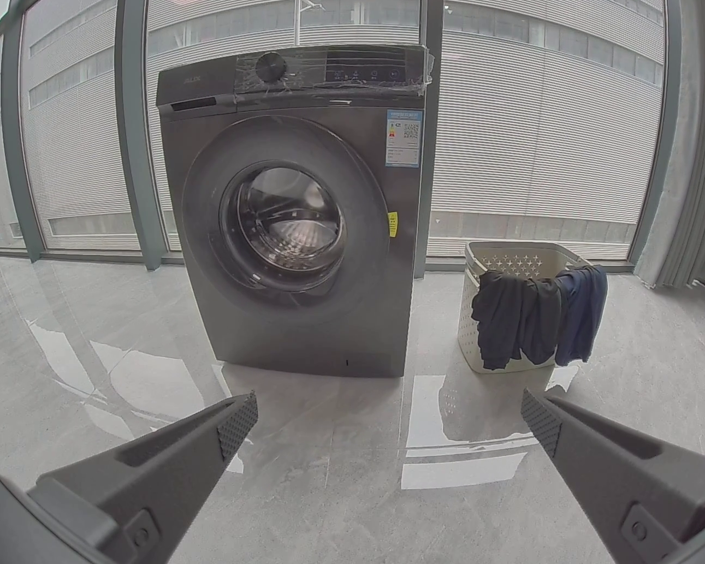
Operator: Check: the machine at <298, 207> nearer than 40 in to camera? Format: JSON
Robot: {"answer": true}
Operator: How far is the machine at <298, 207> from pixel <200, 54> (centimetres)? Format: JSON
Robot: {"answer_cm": 117.9}
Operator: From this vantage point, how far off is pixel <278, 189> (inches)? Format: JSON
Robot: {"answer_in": 23.3}
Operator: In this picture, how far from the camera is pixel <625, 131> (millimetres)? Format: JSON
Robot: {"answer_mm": 987}
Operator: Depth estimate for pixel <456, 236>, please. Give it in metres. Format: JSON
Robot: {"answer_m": 1.393}
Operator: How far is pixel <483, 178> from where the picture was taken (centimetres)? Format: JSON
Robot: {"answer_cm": 123.1}
